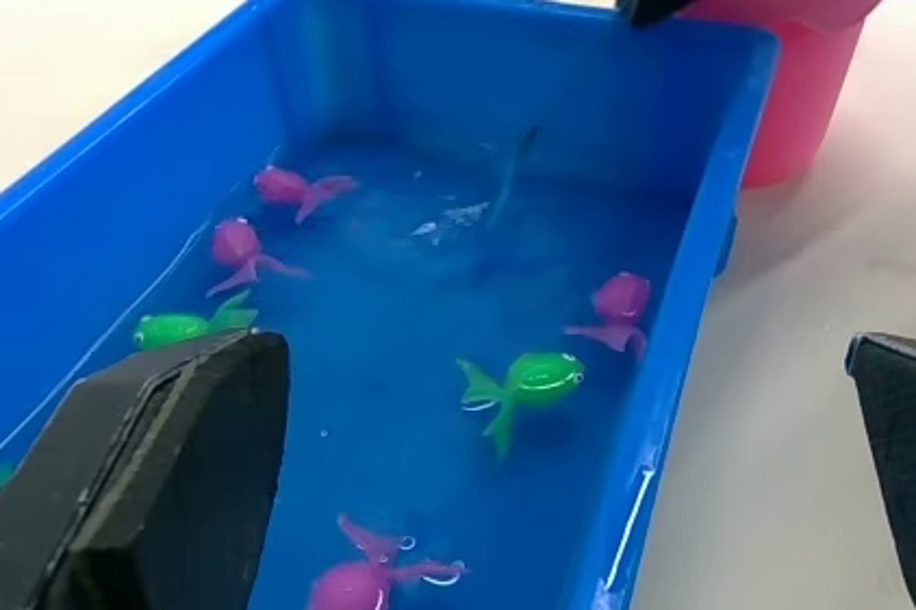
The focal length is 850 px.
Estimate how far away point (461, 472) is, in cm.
23.4
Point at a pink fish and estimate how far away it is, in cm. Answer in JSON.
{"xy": [237, 250], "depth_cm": 29.8}
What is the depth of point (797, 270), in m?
0.322
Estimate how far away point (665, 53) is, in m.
0.283
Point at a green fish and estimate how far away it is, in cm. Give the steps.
Location: (157, 326)
Edges: (132, 337), (248, 308)
Apparent span = √((248 - 132)² + (337 - 308)²) = 120 px
Real span ≈ 3.8 cm
Distance = focal length × real span / apparent span = 850 × 3.8 / 120 = 26.9 cm
